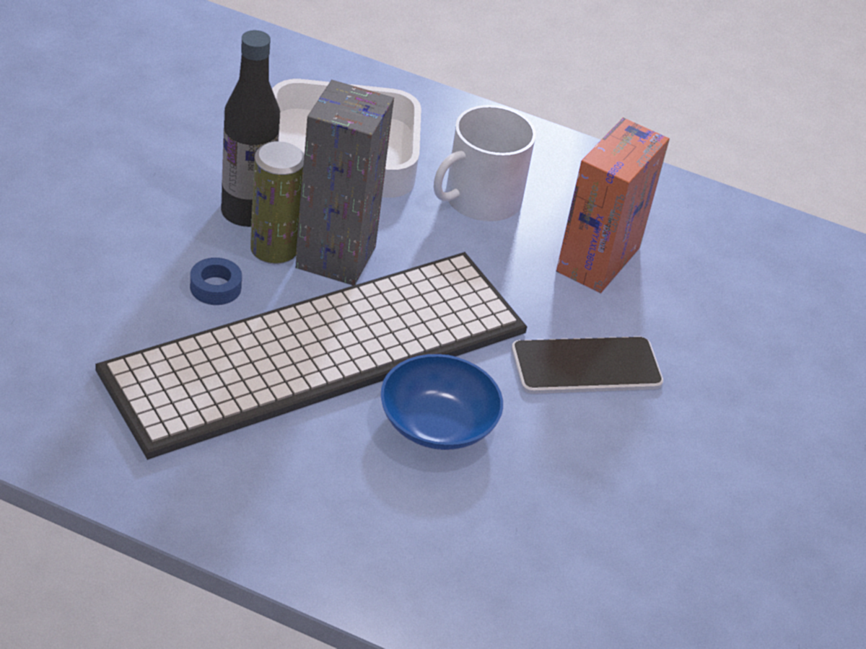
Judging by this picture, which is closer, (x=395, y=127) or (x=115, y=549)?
(x=115, y=549)

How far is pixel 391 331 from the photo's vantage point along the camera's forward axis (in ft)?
5.592

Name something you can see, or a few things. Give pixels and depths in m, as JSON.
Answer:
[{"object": "bottle", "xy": [247, 127], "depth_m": 1.723}, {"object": "bowl", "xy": [442, 401], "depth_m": 1.655}]

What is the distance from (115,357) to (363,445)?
271mm

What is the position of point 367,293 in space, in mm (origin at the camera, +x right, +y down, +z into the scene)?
(-70, -33, 1738)

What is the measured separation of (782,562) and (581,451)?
8.81 inches

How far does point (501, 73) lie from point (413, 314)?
1.830 meters

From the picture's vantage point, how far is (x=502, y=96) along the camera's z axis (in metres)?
3.412

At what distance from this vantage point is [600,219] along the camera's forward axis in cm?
174.7

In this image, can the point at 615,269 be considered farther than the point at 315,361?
Yes

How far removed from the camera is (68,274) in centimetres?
173.1

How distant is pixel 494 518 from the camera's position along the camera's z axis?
1.557 m

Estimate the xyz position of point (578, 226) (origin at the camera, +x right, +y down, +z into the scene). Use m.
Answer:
(0.158, -0.106, 1.769)

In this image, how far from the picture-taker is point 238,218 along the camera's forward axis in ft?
5.943

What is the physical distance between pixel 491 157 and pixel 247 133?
0.901 feet

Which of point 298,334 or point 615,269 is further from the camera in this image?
point 615,269

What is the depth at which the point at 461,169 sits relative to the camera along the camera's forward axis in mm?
1843

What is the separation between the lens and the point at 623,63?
355.3cm
